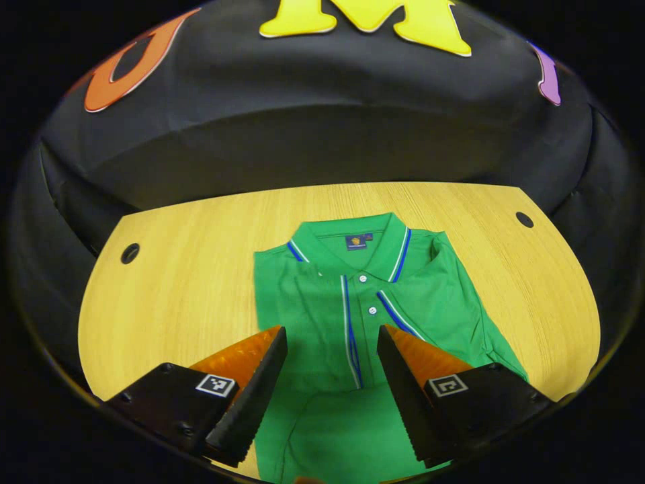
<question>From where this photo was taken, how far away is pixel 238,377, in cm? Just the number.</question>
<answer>7.7</answer>
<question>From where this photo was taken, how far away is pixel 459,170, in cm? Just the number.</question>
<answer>36.9</answer>
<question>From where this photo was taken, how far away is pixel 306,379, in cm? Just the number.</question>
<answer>17.3</answer>
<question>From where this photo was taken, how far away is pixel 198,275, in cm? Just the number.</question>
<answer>26.8</answer>
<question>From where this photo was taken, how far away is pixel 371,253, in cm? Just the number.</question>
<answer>28.1</answer>
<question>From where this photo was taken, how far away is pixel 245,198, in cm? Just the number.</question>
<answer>38.7</answer>
